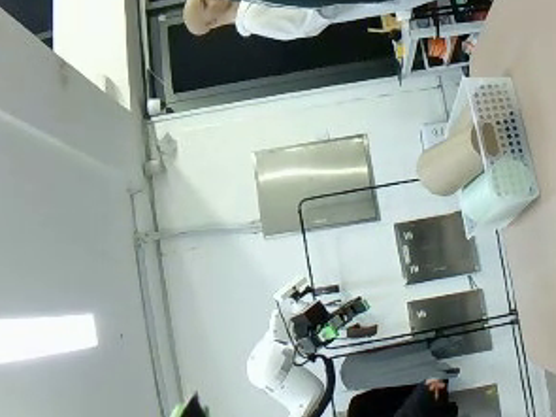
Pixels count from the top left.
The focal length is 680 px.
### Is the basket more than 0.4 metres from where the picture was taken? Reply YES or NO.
YES

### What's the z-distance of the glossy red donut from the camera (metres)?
not in frame

